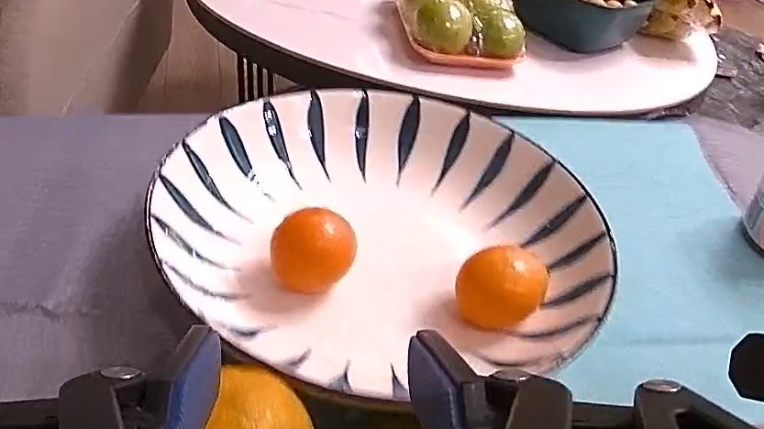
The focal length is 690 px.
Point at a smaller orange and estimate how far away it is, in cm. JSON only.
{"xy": [311, 250], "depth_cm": 24.5}
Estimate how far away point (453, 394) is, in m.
0.11
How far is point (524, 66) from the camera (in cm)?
70.8
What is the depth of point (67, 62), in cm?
69.1
